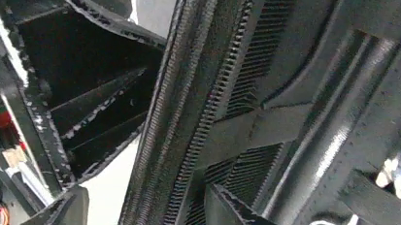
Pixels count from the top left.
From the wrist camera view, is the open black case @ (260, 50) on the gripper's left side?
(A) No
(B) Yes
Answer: (A) No
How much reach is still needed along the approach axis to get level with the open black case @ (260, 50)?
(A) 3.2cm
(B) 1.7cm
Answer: (B) 1.7cm
